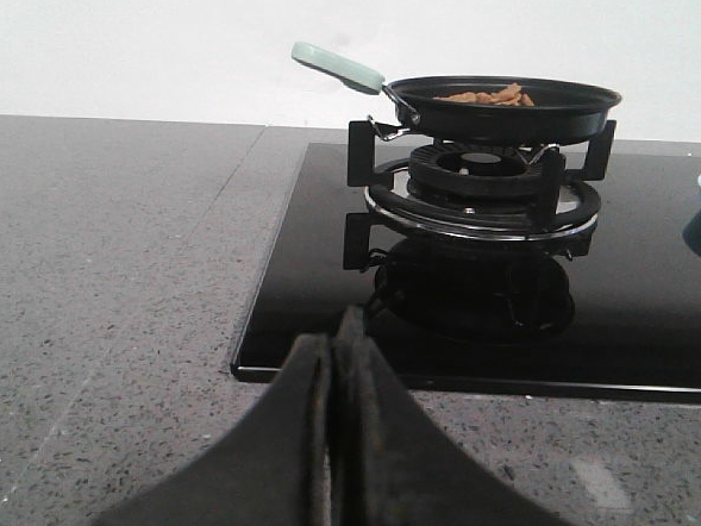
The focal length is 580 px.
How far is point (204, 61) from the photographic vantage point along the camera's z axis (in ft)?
2.221

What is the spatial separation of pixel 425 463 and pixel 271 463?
0.019m

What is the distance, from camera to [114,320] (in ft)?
0.959

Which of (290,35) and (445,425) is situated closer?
(445,425)

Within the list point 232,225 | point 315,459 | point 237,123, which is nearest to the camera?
point 315,459

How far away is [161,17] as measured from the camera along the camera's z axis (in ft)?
2.151

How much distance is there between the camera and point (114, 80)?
0.686 meters

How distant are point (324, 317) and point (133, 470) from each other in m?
0.118

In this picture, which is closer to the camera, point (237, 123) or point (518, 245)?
point (518, 245)

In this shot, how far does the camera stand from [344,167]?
0.546 meters

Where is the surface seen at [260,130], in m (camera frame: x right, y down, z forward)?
(-0.107, -0.157, 0.684)

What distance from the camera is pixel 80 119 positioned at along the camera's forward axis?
70.2cm

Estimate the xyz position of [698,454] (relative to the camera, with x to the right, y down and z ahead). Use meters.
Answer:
(0.130, 0.071, 0.224)

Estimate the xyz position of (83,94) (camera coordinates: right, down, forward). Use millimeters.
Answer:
(-319, -202, 693)

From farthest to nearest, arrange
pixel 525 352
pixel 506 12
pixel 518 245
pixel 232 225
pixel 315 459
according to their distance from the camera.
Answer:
pixel 506 12 > pixel 232 225 > pixel 518 245 > pixel 525 352 > pixel 315 459

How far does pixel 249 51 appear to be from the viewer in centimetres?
67.2

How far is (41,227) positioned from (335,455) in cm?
36.1

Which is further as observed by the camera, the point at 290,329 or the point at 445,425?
the point at 290,329

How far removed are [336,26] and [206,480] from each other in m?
0.663

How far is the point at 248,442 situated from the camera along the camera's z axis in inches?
3.01

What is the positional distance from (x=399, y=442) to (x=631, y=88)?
2.385 feet

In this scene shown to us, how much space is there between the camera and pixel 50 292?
31.6 centimetres

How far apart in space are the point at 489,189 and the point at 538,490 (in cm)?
23.8
